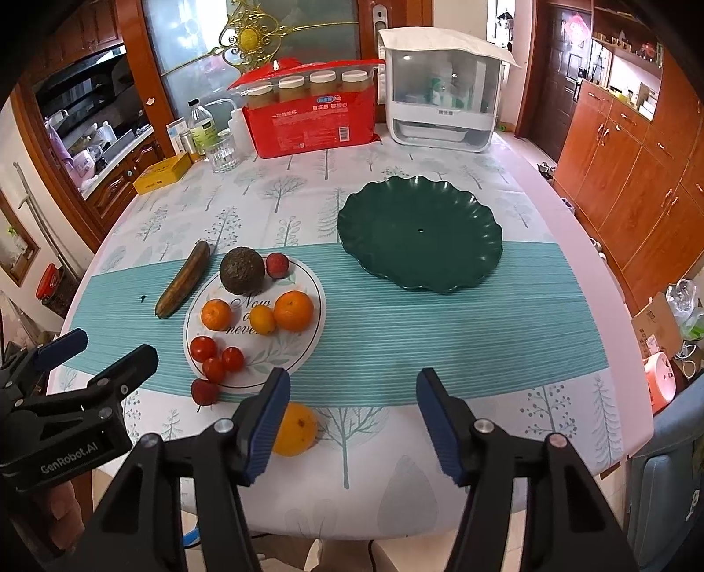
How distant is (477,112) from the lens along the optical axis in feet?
1.418

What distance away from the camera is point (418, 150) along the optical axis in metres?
0.536

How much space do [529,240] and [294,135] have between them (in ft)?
1.720

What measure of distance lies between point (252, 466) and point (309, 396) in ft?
0.693

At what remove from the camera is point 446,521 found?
0.184 metres

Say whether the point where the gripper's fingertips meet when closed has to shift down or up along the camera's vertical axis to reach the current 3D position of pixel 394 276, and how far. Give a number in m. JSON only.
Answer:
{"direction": "up", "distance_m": 0.067}

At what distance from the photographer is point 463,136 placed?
1.678ft

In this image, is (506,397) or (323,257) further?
(323,257)

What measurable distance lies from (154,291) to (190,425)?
0.800 ft

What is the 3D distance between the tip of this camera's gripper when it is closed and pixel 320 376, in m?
0.159

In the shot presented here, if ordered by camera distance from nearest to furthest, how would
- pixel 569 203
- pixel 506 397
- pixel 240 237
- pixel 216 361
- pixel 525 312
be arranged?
pixel 506 397, pixel 216 361, pixel 525 312, pixel 240 237, pixel 569 203

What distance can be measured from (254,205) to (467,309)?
40.0 centimetres

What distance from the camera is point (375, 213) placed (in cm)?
39.6

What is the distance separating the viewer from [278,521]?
0.635 ft

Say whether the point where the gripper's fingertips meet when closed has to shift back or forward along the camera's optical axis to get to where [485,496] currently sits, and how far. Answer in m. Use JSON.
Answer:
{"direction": "back", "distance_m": 0.082}

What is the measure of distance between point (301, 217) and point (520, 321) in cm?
36.2

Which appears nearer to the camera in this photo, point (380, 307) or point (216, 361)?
point (216, 361)

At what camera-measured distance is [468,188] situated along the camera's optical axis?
0.443 meters

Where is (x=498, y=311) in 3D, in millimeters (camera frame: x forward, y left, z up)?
(303, -183, -11)

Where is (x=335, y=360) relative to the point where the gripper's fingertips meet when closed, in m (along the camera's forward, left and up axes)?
(0.158, 0.020, -0.026)

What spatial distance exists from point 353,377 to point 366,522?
155 mm

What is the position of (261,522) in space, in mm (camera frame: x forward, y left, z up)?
(191, 92, -221)

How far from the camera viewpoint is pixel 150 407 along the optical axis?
0.258 m

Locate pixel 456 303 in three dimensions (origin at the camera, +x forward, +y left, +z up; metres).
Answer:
(0.314, -0.127, -0.001)

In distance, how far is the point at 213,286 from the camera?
35.5cm

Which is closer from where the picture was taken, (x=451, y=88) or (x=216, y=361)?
(x=216, y=361)

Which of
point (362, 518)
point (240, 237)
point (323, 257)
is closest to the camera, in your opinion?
point (362, 518)
